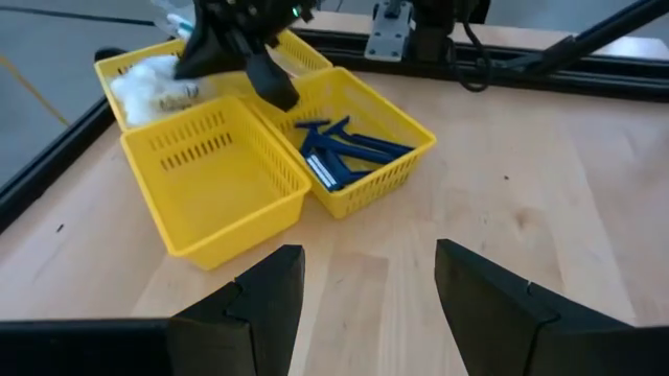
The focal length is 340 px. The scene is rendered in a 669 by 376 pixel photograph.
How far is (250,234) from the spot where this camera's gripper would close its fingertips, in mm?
177

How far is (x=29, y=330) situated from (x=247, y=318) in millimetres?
30

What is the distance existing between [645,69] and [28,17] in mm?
3607

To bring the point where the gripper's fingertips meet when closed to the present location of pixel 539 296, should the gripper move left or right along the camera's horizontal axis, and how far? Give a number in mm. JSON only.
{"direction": "right", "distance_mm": 31}

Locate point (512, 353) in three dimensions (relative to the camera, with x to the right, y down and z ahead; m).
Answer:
(0.035, 0.032, 0.067)

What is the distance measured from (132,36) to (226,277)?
2705 millimetres

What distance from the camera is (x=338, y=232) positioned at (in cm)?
30.1

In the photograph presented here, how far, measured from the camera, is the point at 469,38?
1.493 ft

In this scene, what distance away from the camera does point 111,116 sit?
40.1cm

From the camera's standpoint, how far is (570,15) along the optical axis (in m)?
2.28

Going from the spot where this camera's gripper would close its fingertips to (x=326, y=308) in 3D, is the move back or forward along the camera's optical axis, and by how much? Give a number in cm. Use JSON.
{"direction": "forward", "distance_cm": 14.8}

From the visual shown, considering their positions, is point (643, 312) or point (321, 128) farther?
point (321, 128)

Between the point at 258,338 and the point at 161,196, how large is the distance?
10.72 inches

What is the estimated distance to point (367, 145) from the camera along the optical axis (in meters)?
0.35

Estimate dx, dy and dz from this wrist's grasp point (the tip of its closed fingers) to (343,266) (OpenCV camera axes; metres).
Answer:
(-0.005, 0.043, 0.170)

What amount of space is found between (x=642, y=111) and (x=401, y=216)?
0.34 m

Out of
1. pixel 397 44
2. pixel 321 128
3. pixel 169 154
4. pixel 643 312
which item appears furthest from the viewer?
pixel 397 44

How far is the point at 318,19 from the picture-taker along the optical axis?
56.3cm

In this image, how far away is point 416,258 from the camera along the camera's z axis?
0.28 meters

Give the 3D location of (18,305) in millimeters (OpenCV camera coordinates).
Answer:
(-248, 89, 261)

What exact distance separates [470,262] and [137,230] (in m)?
0.31

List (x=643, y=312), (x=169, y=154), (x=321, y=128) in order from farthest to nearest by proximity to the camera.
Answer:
(x=321, y=128) → (x=169, y=154) → (x=643, y=312)

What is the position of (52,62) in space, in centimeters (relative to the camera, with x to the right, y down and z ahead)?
(-180.1, -82.0, 212.0)

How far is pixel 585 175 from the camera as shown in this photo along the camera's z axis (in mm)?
338

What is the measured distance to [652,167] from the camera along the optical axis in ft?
1.13

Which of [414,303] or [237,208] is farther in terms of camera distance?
[237,208]
